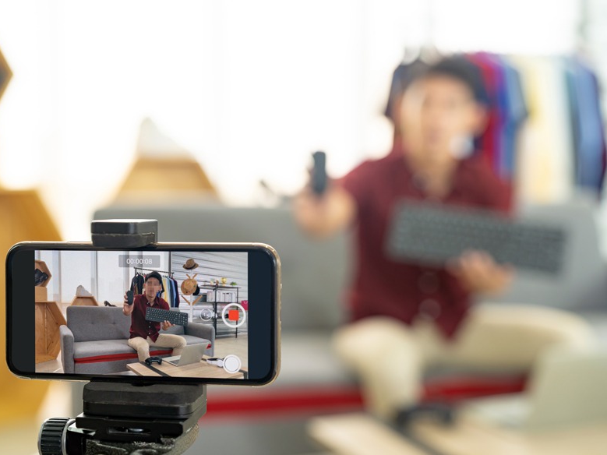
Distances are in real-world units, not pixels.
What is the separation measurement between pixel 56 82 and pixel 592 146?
1.54 m

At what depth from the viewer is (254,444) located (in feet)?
3.46

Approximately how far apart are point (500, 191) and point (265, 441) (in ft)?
2.47

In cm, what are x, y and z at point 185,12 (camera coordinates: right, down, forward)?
(-34, -61, 198)

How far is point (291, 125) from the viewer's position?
84.0 inches

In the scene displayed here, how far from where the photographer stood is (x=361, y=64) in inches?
87.2

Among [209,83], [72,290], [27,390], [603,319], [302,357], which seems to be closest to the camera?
[72,290]

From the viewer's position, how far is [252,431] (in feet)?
3.54

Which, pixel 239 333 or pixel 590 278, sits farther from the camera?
pixel 590 278

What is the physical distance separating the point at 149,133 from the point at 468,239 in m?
0.81

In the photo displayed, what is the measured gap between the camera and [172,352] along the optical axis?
263 mm

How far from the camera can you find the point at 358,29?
7.28 ft

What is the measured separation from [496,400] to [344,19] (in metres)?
1.50

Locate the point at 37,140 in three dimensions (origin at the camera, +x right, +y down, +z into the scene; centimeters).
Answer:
(-26, -9, 69)

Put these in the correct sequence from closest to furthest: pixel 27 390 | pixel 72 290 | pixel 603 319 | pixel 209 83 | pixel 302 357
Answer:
pixel 72 290 < pixel 27 390 < pixel 302 357 < pixel 603 319 < pixel 209 83

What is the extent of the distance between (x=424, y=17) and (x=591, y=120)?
2.07ft

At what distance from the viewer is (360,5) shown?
2214 millimetres

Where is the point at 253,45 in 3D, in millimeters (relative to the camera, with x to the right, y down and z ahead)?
(-149, -543, 2073)

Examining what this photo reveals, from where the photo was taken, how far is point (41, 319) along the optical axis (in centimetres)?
26

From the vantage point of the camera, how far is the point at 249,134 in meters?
2.08

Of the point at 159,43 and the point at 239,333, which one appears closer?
the point at 239,333

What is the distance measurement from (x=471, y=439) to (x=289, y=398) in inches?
16.0
